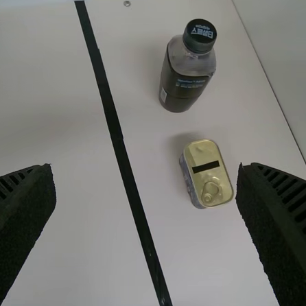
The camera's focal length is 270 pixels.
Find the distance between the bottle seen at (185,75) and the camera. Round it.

roughly 36 cm

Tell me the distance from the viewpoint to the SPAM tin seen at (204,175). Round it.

roughly 39 cm

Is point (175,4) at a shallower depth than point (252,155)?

no

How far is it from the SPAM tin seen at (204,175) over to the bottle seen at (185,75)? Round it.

roughly 14 cm

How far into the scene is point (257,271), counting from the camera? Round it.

roughly 40 cm

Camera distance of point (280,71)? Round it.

roughly 48 cm

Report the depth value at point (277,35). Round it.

roughly 47 cm

